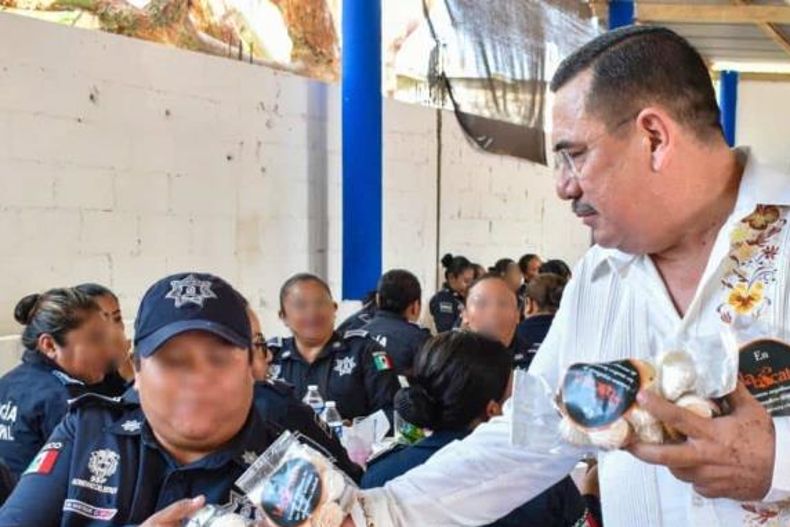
### Estimate the camera's range to the eyeglasses at (579, 154). I need it in centimeters. Round it. Leave out the unit.
194

### Find the distance between the navy blue police cap and the camera. I need it in centimeters. Round it. Leave out the unit.
226

### Checking: how far is the clear plastic bag at (613, 396) from my camera right now, in centimeters? Round it. Leave out the unit.
170

### Compute the depth of the police officer seated at table at (547, 516) in camera coordinates. I need it in centimeters. Round it. Leave out the unit.
286

